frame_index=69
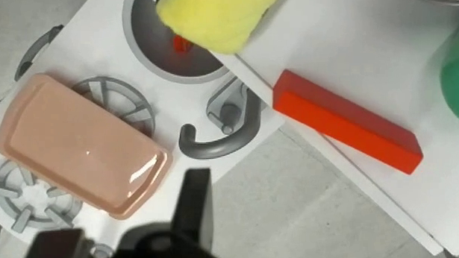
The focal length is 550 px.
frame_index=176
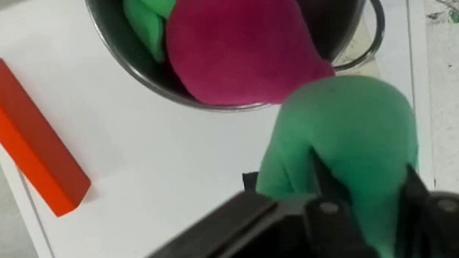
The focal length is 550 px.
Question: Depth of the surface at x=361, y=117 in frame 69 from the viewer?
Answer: That's 309 millimeters.

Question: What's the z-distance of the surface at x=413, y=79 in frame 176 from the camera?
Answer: Roughly 294 millimeters.

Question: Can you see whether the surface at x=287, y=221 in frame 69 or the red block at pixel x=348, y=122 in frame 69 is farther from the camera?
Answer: It's the surface at x=287, y=221 in frame 69.

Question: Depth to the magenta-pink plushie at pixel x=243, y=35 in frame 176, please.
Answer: Approximately 216 millimeters.

